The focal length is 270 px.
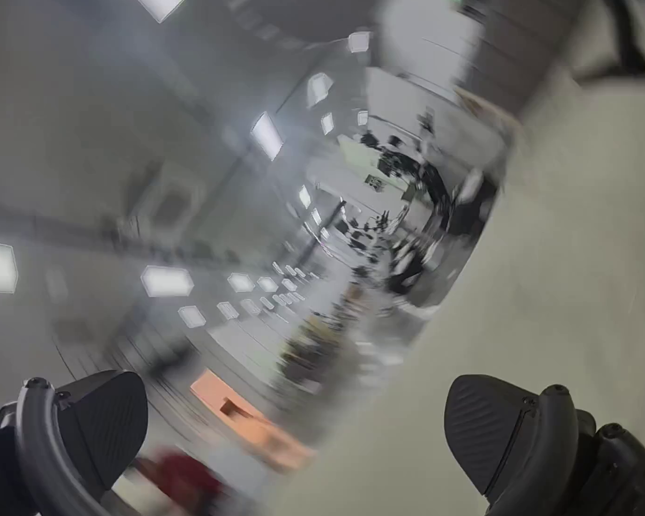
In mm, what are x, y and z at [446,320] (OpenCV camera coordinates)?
(441, 222, 869)

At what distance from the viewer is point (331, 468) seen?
2.106 ft

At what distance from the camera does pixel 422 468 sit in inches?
14.90

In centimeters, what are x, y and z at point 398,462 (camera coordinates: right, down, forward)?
(17.2, 43.9, 45.3)

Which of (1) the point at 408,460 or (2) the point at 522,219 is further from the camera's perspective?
(2) the point at 522,219

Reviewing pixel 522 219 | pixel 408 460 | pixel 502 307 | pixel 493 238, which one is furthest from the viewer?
pixel 493 238

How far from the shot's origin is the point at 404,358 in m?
0.948

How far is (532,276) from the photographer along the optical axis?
0.518 metres

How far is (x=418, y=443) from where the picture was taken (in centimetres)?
46.0

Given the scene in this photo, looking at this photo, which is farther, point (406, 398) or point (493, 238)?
point (493, 238)

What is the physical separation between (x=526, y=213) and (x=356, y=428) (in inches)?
35.93

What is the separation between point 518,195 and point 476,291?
457 millimetres

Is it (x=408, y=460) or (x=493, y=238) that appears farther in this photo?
(x=493, y=238)

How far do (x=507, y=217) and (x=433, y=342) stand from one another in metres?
0.556

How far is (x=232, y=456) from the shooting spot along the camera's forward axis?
2314 mm

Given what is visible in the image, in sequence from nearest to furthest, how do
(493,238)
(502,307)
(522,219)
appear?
(502,307) → (522,219) → (493,238)

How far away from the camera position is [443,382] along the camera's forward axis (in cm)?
58.4

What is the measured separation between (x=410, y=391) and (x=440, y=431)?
26.9 cm

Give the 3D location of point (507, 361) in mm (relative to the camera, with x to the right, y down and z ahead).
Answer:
(367, 206, 424)

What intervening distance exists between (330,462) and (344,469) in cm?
12.2

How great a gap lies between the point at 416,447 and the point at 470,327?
1.209 feet

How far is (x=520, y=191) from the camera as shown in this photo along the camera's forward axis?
0.862 metres

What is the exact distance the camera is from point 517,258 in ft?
2.107
